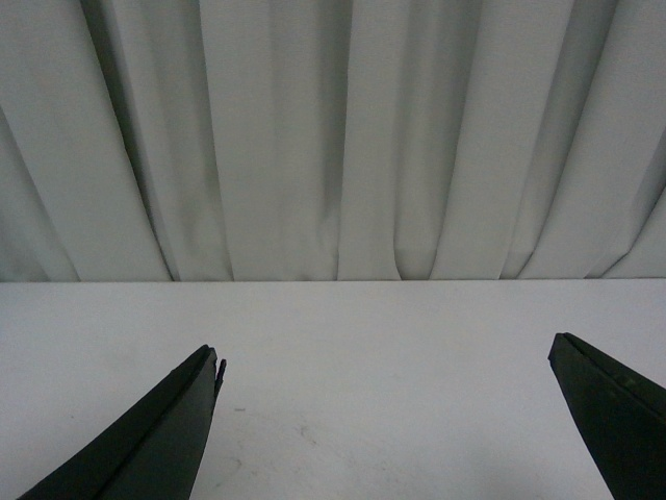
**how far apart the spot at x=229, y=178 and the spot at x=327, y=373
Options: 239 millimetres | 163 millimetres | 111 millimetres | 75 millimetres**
239 millimetres

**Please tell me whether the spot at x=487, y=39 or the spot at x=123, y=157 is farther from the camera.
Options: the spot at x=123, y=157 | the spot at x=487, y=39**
the spot at x=123, y=157

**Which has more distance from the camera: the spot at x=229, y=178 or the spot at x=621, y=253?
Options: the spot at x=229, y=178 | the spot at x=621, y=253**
the spot at x=621, y=253

